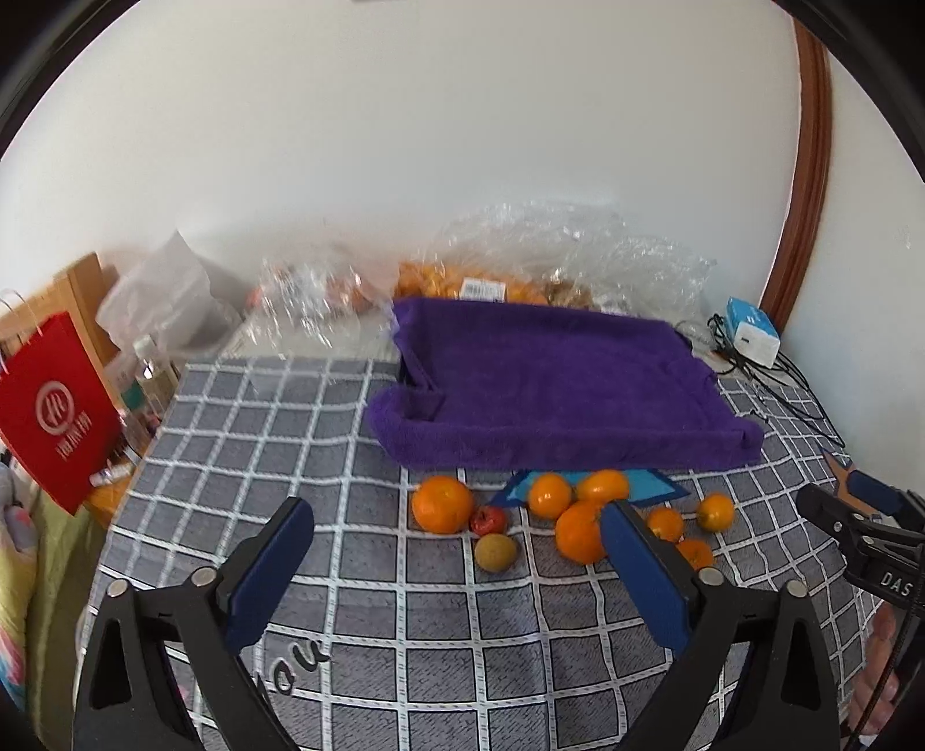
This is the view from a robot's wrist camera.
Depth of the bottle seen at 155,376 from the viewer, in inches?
About 13.2 inches.

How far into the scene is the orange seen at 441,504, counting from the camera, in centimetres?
Looks like 21.4 centimetres.

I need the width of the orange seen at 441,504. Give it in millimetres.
Close to 39 millimetres.

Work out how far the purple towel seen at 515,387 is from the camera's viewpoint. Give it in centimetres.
The depth is 33.6 centimetres.

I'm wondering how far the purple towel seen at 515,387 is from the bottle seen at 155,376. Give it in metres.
~0.444 metres

